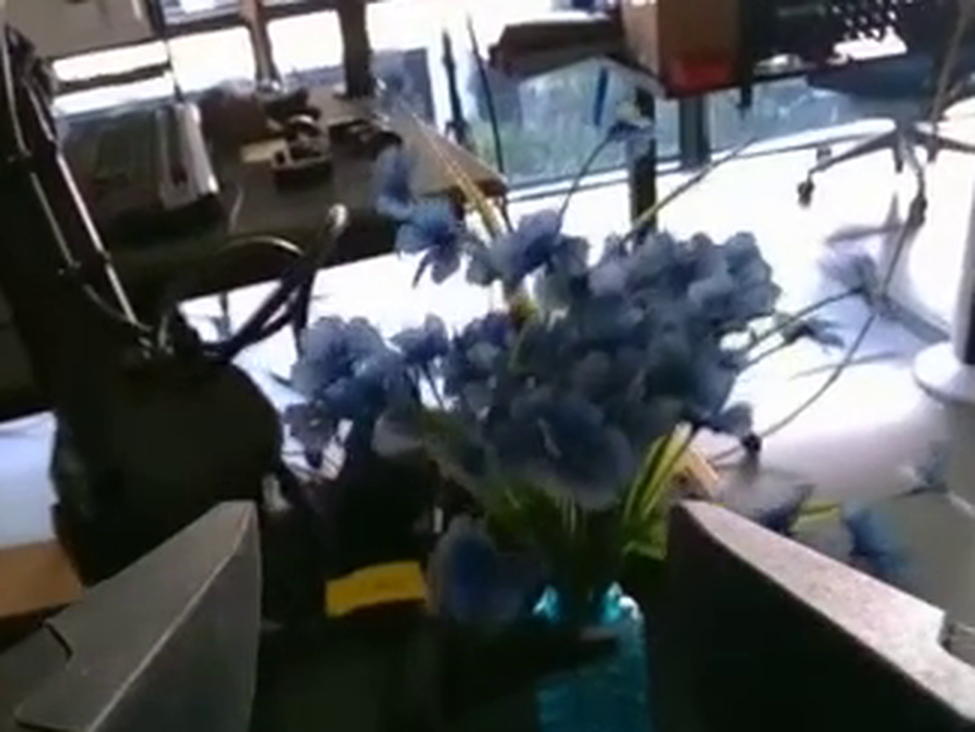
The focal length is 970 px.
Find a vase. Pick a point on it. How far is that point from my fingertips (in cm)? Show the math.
Where the fingertips would meet: at (490, 541), depth ~ 10.9 cm
Vase: at (593, 700), depth ~ 45.4 cm
Ahead = object depth - fingertip depth = 45.4 - 10.9 = 34.5 cm
Right of the fingertips ~ 8.2 cm
Down from the fingertips ~ 13.4 cm
Total distance = sqrt(ahead**2 + right**2 + down**2) = sqrt(34.5**2 + 8.2**2 + 13.4**2) = 37.9 cm
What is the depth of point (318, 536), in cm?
43.2
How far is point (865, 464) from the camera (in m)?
2.131
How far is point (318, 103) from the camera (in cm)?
127.2
